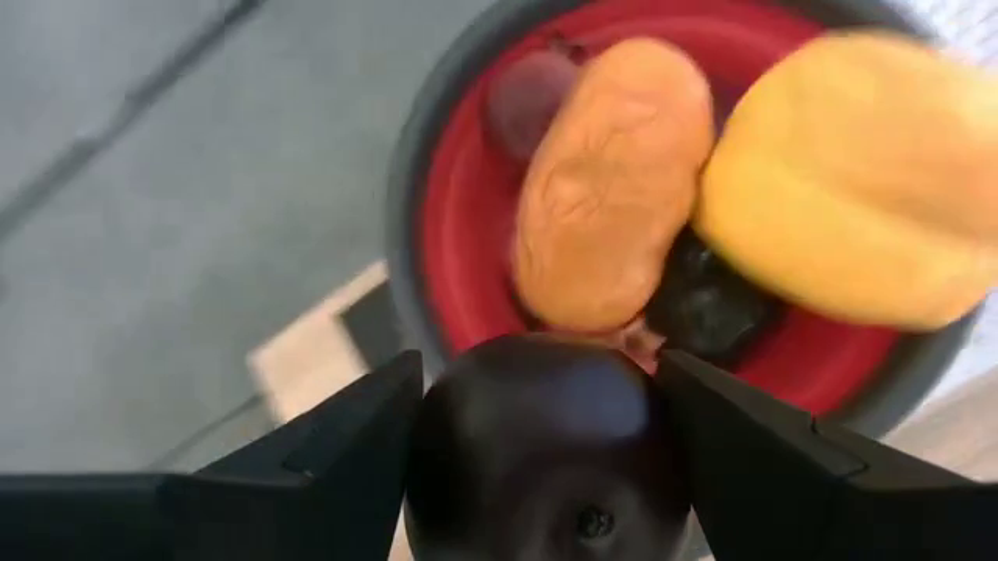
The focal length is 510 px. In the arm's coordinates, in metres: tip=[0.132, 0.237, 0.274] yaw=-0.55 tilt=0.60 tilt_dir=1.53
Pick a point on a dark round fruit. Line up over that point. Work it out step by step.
Dark round fruit: pixel (545, 452)
Where the gripper would land: (549, 374)
Gap right in the picture ≈ 0.005 m
Gap up in the picture ≈ -0.012 m
Picture right, in the arm's axes = (cos(yaw), sin(yaw)) = (cos(-0.55), sin(-0.55)) = (0.853, -0.523)
Picture up, in the arm's axes = (-sin(yaw), cos(yaw)) = (0.523, 0.853)
Move = gap right * picture right + gap up * picture up = 0.005 * (0.853, -0.523) + (-0.012) * (0.523, 0.853) = (-0.002, -0.013) m
New position = tip + move = (0.132, 0.237) + (-0.002, -0.013) = (0.130, 0.224) m
Length of the move = sqrt((-0.002)^2 + (-0.013)^2) = 0.013 m
Lined up already (within 0.02 m)? 0.013 < 0.02, so yes
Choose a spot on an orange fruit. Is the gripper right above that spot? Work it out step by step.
Orange fruit: pixel (613, 178)
Where the gripper would land: (549, 374)
Gap right in the picture ≈ 0.011 m
Gap up in the picture ≈ 0.056 m
Picture right, in the arm's axes = (cos(yaw), sin(yaw)) = (cos(-0.55), sin(-0.55)) = (0.853, -0.523)
Picture up, in the arm's axes = (-sin(yaw), cos(yaw)) = (0.523, 0.853)
Move = gap right * picture right + gap up * picture up = 0.011 * (0.853, -0.523) + 0.056 * (0.523, 0.853) = (0.039, 0.042) m
New position = tip + move = (0.132, 0.237) + (0.039, 0.042) = (0.171, 0.279) m
Length of the move = sqrt(0.039^2 + 0.042^2) = 0.057 m
Lined up (within 0.02 m)? 0.057 >= 0.02, so no
